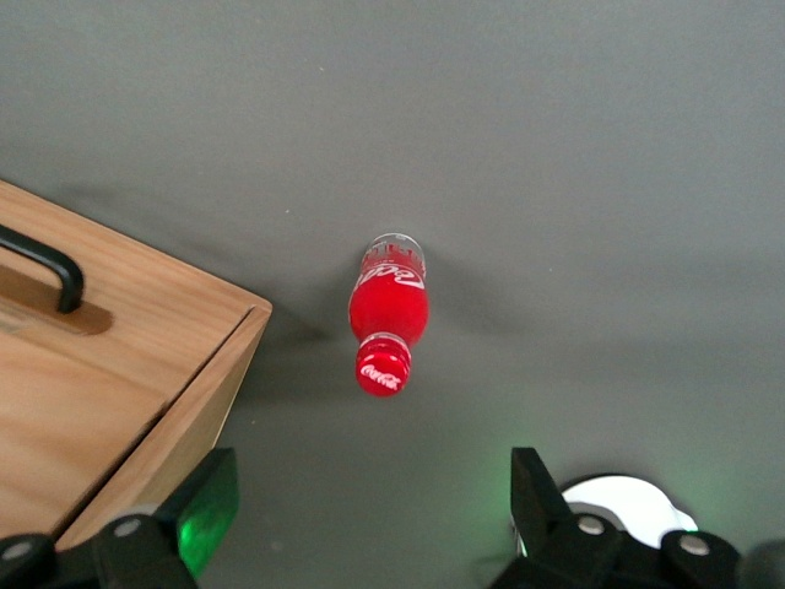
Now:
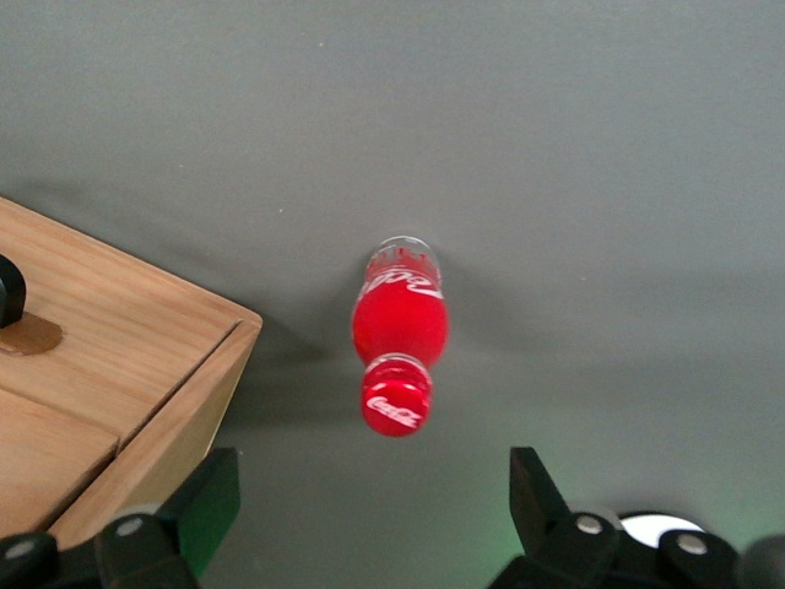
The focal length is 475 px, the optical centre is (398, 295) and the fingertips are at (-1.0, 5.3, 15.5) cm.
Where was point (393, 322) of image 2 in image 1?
[381, 307]
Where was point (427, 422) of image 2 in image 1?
[407, 386]
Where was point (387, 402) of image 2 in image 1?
[375, 369]
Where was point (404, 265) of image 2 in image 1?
[392, 260]
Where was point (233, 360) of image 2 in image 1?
[249, 340]
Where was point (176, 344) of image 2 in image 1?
[202, 326]
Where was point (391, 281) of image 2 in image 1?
[381, 274]
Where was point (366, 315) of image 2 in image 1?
[360, 302]
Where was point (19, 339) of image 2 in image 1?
[81, 322]
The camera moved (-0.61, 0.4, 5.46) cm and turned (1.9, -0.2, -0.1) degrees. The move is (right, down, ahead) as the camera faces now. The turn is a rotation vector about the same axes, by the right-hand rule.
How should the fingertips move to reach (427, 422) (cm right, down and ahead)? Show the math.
Match in image 1: (407, 386)
Lens distortion: small, but the point shifts too little to triangulate reliably
Depth by eye ≈ 40.3 cm
Right of the camera = (x − centre x) × depth ÷ focal length = (427 − 398) × 40.3 ÷ 475 = 2.5 cm
Down from the camera = (y − centre y) × depth ÷ focal length = (422 − 295) × 40.3 ÷ 475 = 10.8 cm
From the fingertips = (right, down, depth) − fingertips = (2.5, 10.8, 40.3) − (-1.0, 5.3, 15.5) = (3.5, 5.5, 24.8) cm
Between the fingers? no
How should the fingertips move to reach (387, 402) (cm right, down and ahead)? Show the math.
Match in image 1: (375, 369)
Lens distortion: small
Without the rotation = (375, 369) rotated by (-1.9, 0.2, 0.1) degrees = (376, 385)
Parallax in y = 385 − 402 = -17 px
Pixels from centre = 385 − 295 = 90 px
Depth = (focal length × move down − pixels from centre × move ahead) ÷ parallax = (475 × 0.4 − 90 × 5.46) ÷ (-17) = (190 − 491.4) ÷ (-17) = -301.4 ÷ (-17) = 17.7 cm
Right of the camera = (x − centre x) × depth ÷ focal length = (387 − 398) × 17.7 ÷ 475 = -0.4 cm
Down from the camera = (y − centre y) × depth ÷ focal length = (402 − 295) × 17.7 ÷ 475 = 4.0 cm
From the fingertips = (right, down, depth) − fingertips = (-0.4, 4.0, 17.7) − (-1.0, 5.3, 15.5) = (0.6, -1.3, 2.2) cm
Between the fingers? no
